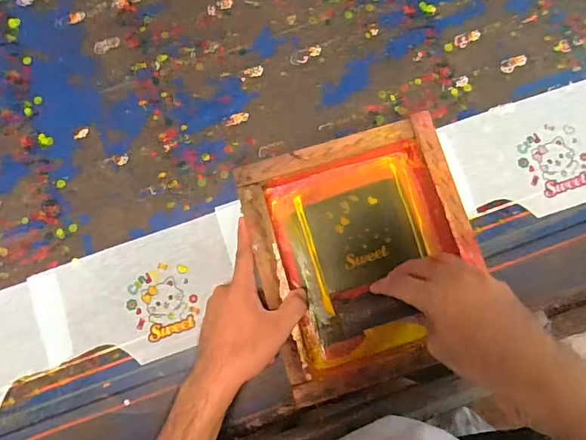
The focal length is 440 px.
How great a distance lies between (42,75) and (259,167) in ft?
1.022

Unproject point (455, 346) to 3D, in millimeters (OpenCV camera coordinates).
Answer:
(129, 100, 345)

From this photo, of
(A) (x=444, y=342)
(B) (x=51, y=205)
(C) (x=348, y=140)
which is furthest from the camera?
(B) (x=51, y=205)

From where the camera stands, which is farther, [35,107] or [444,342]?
[35,107]

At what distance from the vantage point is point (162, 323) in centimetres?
49.7

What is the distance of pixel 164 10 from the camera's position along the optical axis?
21.79 inches

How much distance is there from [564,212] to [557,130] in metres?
0.097

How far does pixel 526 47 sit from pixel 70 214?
58.5 cm

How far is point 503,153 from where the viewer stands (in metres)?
0.510

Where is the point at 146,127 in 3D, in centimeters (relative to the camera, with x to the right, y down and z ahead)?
(-17.9, -11.3, 53.2)

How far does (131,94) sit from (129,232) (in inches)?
6.73

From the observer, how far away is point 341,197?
0.513m

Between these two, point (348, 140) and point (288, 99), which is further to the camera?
point (288, 99)

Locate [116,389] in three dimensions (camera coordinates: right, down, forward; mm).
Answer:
(-199, 191, 492)

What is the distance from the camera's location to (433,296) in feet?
1.176

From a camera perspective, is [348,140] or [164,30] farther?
[164,30]

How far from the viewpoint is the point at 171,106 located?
0.536m

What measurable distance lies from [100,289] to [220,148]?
21.5 centimetres

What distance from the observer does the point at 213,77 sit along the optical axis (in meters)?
0.541

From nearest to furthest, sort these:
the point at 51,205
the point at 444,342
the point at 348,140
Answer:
the point at 444,342
the point at 348,140
the point at 51,205

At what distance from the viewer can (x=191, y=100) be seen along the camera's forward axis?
53.8 centimetres

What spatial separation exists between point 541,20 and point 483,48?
7.9 cm

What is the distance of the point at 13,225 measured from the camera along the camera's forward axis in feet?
1.709
